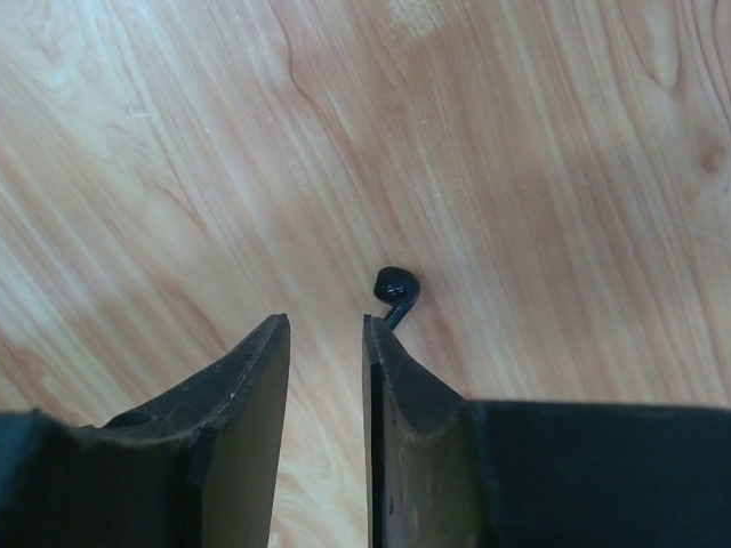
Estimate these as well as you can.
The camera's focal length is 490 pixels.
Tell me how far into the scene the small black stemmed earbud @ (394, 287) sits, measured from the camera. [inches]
7.6 inches
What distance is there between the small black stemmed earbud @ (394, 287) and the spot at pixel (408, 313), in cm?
1.7 centimeters
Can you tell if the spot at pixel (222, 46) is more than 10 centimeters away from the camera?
yep
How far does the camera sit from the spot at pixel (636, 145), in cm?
17.7 centimeters
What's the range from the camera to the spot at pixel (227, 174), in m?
0.187 meters
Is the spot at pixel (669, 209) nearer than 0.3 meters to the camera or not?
yep
